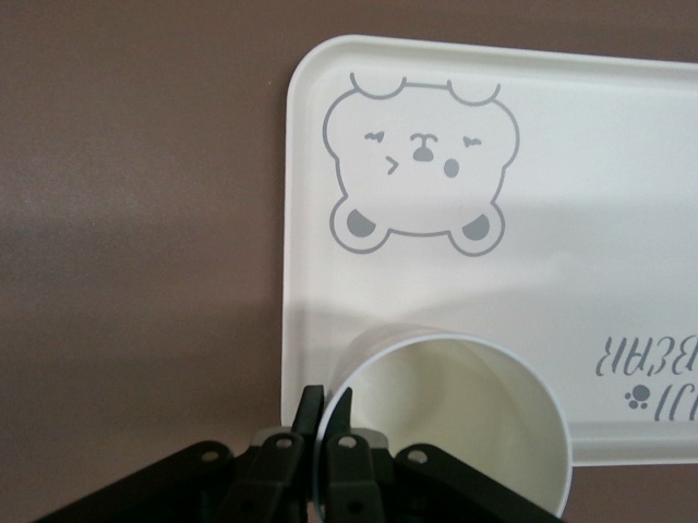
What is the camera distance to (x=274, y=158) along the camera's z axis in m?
0.214

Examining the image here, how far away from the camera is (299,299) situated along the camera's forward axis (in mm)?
220

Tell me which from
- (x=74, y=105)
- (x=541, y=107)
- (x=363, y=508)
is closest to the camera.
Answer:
(x=363, y=508)

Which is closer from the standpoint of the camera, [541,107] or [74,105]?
[74,105]

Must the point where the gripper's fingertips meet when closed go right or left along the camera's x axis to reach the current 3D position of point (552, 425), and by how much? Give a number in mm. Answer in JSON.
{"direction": "right", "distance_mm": 83}

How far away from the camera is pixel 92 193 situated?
207 millimetres

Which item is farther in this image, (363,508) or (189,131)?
(189,131)

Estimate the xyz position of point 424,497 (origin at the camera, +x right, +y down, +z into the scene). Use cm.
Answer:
(1.8, 5.7, 10.3)

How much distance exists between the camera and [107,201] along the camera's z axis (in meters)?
0.208

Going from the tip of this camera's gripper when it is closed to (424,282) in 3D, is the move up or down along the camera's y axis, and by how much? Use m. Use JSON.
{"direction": "up", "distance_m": 0.053}

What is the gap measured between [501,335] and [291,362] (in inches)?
4.56

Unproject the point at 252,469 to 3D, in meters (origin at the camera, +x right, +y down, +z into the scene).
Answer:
(-0.024, 0.049, 0.102)

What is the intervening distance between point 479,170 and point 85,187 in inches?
7.85

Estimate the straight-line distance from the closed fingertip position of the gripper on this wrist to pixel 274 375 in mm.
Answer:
69

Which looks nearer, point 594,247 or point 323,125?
point 323,125

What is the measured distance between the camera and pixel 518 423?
0.169 metres

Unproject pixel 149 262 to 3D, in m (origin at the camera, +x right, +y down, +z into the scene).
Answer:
(-0.103, -0.002, 0.213)

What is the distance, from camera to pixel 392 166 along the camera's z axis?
21.8 cm

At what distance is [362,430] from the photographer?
134 millimetres

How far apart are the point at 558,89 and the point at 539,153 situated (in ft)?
0.113

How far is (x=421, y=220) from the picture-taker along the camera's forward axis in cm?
22.3

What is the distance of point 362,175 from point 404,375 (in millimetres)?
104

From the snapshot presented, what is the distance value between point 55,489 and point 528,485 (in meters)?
0.234

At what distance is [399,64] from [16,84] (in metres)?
0.183

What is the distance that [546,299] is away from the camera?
0.236m

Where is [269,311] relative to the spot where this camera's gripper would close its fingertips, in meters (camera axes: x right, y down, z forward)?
(-0.033, -0.039, 0.058)

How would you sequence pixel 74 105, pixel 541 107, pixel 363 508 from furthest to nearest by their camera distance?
pixel 541 107 → pixel 74 105 → pixel 363 508
